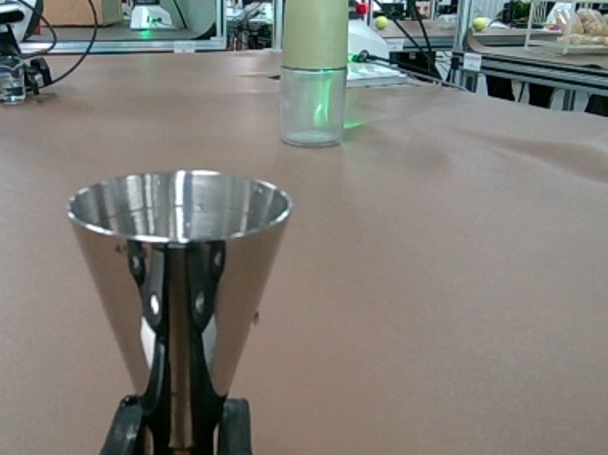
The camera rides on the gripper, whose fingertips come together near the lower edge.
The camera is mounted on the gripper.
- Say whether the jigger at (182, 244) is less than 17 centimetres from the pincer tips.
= yes
